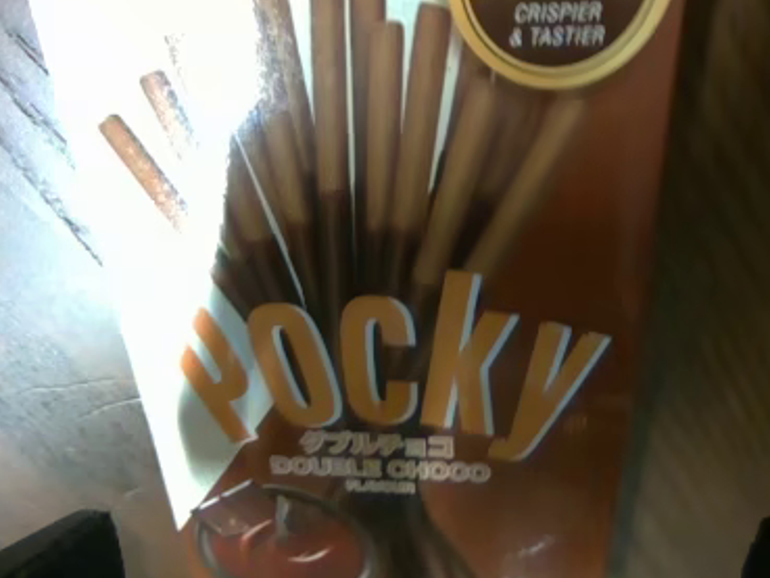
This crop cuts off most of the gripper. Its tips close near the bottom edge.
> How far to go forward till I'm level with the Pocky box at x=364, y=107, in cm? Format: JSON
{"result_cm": 1.2}
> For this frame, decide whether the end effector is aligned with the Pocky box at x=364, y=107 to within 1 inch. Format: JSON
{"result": false}
